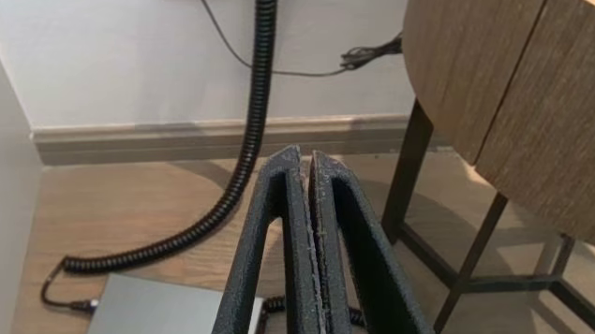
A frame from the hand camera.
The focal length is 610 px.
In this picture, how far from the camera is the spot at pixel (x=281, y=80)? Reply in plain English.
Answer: Relative to the camera, the spot at pixel (x=281, y=80) sits at a depth of 0.856m.
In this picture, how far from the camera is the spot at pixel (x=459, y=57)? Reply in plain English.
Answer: Relative to the camera, the spot at pixel (x=459, y=57) sits at a depth of 0.390m.
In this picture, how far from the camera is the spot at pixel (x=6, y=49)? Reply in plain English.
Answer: Relative to the camera, the spot at pixel (x=6, y=49) sits at a depth of 0.757m.
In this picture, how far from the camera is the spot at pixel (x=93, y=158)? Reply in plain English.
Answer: Relative to the camera, the spot at pixel (x=93, y=158) sits at a depth of 0.929m.
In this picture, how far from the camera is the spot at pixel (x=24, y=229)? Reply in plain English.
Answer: Relative to the camera, the spot at pixel (x=24, y=229) sits at a depth of 0.827m.
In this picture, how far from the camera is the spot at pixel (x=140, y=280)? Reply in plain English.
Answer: Relative to the camera, the spot at pixel (x=140, y=280) sits at a depth of 0.749m.
